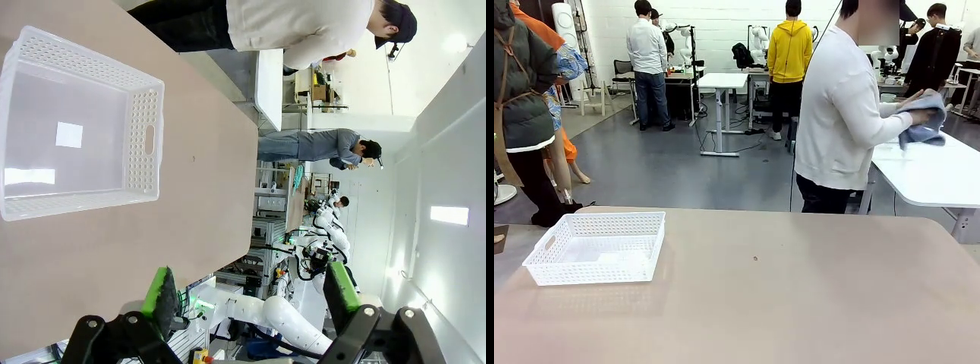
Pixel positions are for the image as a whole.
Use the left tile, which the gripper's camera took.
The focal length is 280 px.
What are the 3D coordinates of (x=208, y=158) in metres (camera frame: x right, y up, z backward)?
(-0.101, 0.077, -0.786)

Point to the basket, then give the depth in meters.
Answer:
(145, 139), 0.461 meters

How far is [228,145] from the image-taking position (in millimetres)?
922

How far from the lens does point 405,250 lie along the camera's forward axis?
3839mm

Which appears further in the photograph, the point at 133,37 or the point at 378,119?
the point at 378,119

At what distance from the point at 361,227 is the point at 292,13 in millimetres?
4524

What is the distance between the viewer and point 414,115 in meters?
3.712

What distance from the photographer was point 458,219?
2415 mm

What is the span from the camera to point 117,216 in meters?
0.465

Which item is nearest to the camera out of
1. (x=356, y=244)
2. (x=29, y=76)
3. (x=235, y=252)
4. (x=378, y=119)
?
(x=29, y=76)

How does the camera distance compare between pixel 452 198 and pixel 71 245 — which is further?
pixel 452 198

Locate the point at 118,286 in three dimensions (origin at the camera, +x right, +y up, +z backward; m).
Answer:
(-0.236, -0.192, -0.464)

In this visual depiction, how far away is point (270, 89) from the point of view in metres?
1.475

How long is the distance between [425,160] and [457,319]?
7.799 ft

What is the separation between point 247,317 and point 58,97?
3.256ft

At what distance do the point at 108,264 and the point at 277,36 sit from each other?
0.917m

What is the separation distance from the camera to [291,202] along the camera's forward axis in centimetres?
261.0

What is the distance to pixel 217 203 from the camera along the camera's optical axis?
86.9cm
